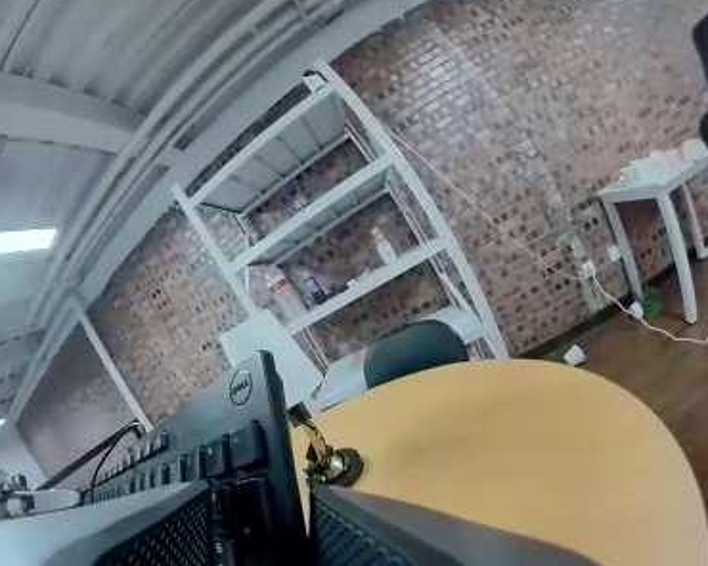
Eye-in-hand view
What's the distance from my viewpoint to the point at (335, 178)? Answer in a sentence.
The camera is separated from the point at (335, 178) by 6.4 ft.
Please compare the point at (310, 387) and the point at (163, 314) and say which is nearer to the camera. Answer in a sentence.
Comparing the point at (310, 387) and the point at (163, 314), the smaller distance from the camera belongs to the point at (310, 387).
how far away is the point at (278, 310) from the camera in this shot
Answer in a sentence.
The depth of the point at (278, 310) is 6.9 ft.
